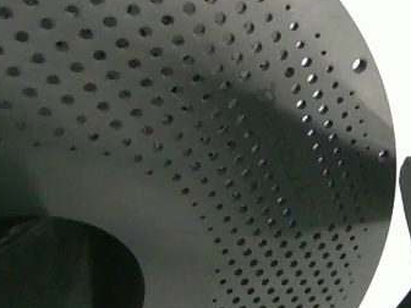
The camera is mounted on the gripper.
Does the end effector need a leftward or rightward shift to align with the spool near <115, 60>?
It's left for the spool near <115, 60>.
